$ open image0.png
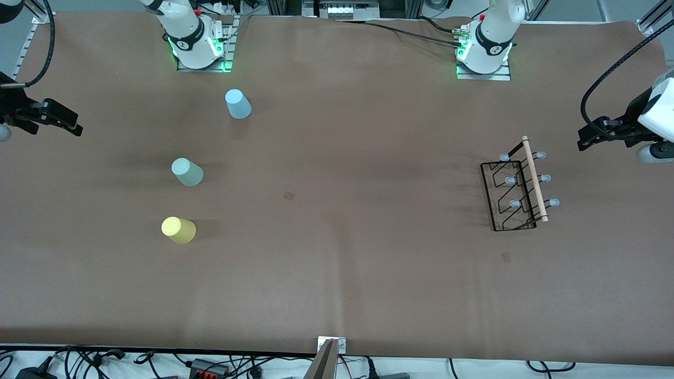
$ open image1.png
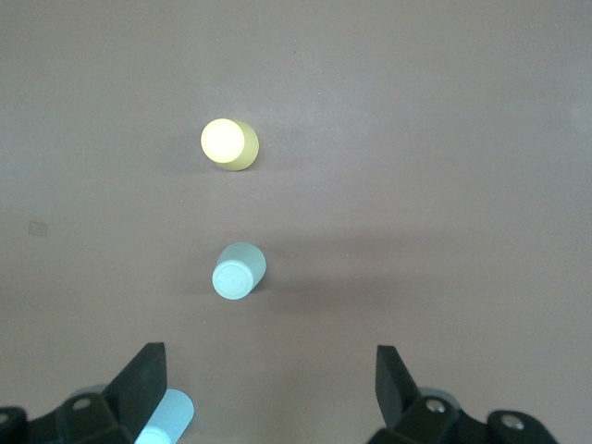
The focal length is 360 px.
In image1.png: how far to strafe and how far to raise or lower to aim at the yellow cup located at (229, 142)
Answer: Jog 7.3 cm to the left and 12.7 cm up.
